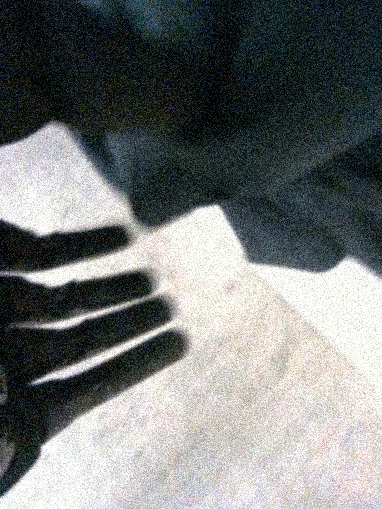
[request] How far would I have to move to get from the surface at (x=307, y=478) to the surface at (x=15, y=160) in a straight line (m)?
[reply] Approximately 1.189 meters.
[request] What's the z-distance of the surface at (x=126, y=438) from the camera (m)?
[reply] Approximately 0.595 meters.
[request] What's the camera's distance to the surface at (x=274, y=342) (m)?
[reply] Approximately 0.621 meters.
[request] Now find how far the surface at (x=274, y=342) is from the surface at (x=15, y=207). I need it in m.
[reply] Approximately 0.843 meters.
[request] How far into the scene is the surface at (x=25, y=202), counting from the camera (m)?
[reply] Approximately 0.953 meters.
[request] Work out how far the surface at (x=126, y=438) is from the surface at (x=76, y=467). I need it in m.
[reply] Approximately 0.107 meters.
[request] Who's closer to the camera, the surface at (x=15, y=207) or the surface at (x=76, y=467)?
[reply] The surface at (x=76, y=467).
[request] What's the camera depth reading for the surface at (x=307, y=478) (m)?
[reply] Approximately 0.512 meters.
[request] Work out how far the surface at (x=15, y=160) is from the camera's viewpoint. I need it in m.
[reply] Approximately 1.058 meters.
